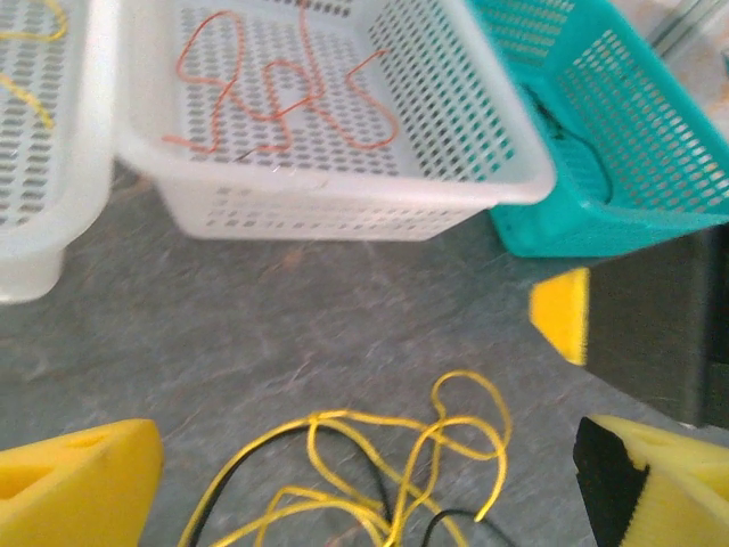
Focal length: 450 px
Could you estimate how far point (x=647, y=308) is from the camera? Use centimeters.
Roughly 13.7 cm
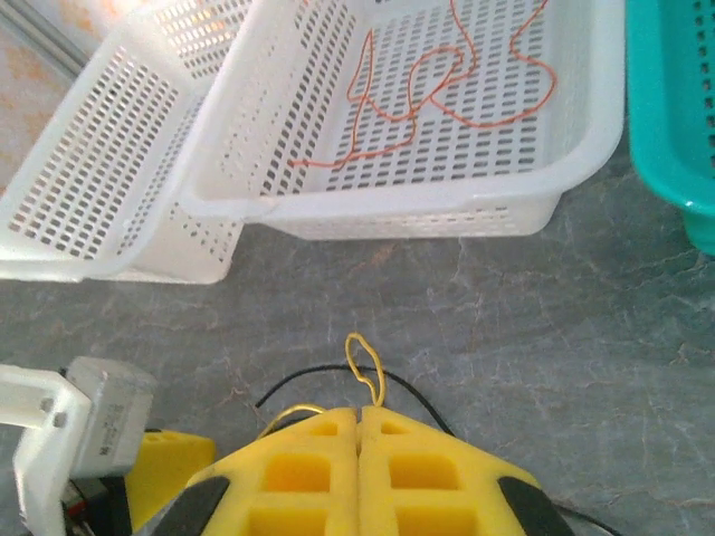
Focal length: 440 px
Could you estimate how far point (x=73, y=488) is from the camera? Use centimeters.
Roughly 19.5 cm
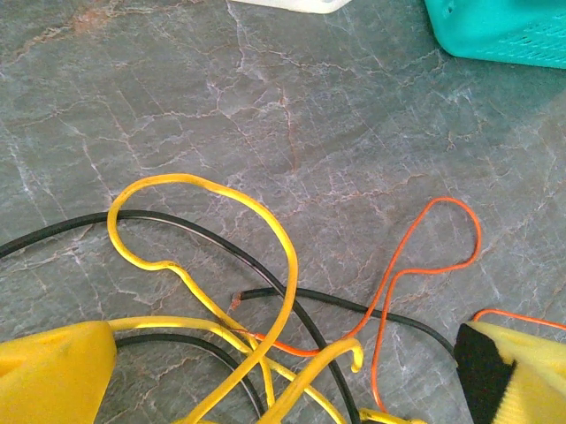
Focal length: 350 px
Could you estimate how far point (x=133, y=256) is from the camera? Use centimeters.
Roughly 12.2 cm
